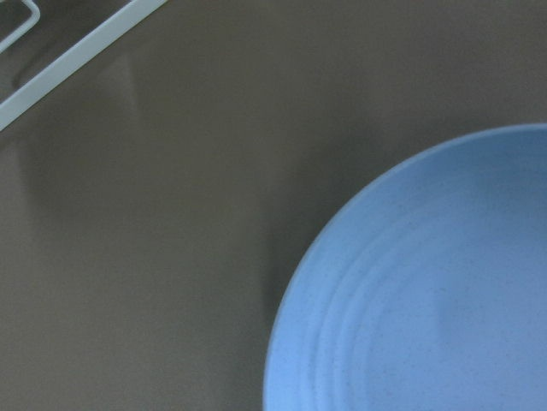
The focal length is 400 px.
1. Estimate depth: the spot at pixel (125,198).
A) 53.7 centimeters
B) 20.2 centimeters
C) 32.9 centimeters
B
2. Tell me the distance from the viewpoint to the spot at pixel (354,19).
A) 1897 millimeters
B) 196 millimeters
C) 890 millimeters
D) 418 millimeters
B
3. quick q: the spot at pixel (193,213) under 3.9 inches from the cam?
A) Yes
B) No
B
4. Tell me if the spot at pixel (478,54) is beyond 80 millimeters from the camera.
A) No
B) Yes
B
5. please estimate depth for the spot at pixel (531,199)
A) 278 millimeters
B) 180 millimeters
B
